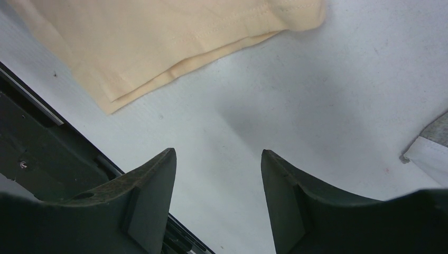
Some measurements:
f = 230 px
Query: If you were moving the grey garment @ (x=434, y=132) instead, would you move it left or right, as the camera sees it, to put it dead centre?
A) left B) right
Result: A)
Query: With pixel x increasing to the right, is the cream fabric @ (x=129, y=43)'s x-coordinate minus the image centre's x positive or negative?
A) negative B) positive
Result: A)
